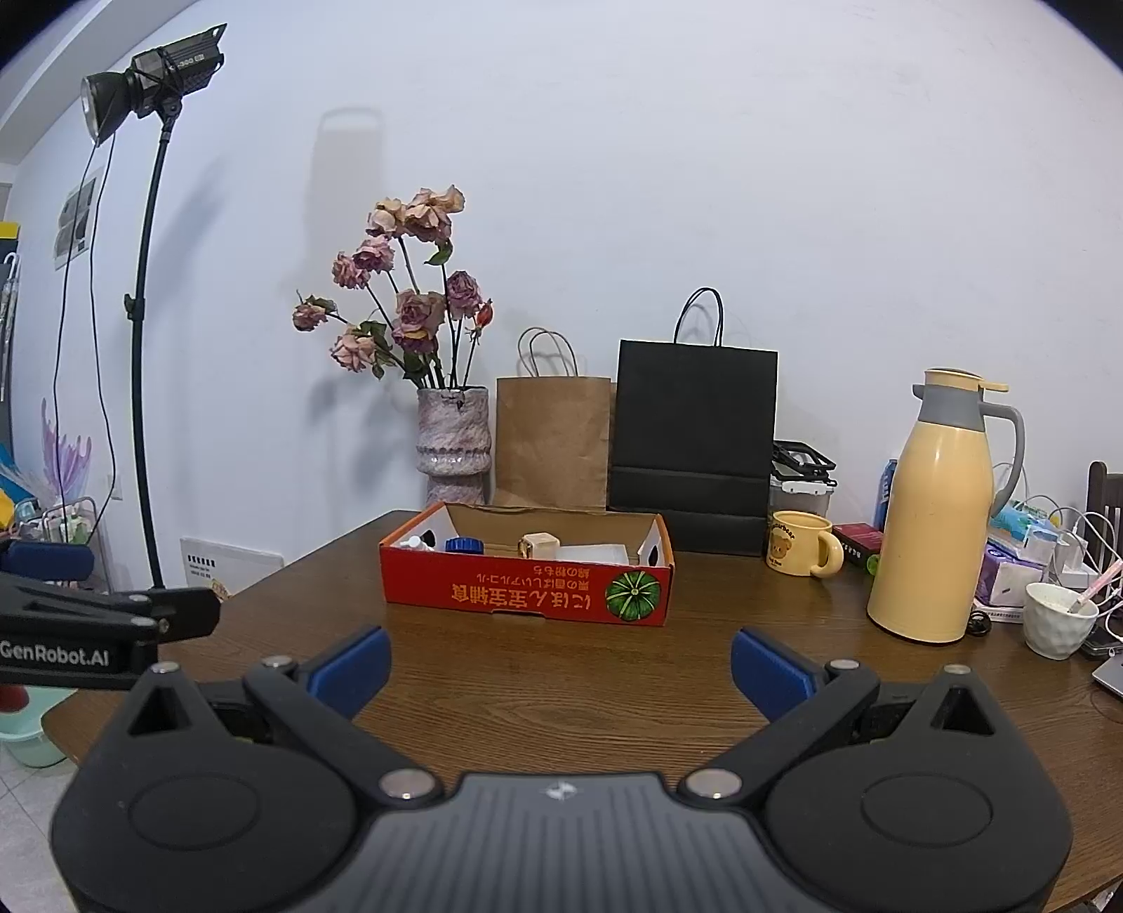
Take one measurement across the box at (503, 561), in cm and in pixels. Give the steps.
Real size ≈ 32.1 cm
Edge pixels: (380, 556), (672, 570)
Size in pixels = √((672 - 380)² + (570 - 556)²) = 292 px
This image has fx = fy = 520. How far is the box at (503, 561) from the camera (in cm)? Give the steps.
Depth = focal length · real size / size in pixels = 520 · 32.1 / 292 = 57.2 cm
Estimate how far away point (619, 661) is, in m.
0.48
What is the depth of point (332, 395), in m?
1.00
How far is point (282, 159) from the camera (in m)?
0.90
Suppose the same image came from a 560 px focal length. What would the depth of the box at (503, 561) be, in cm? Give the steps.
Depth = focal length · real size / size in pixels = 560 · 32.1 / 292 = 61.6 cm
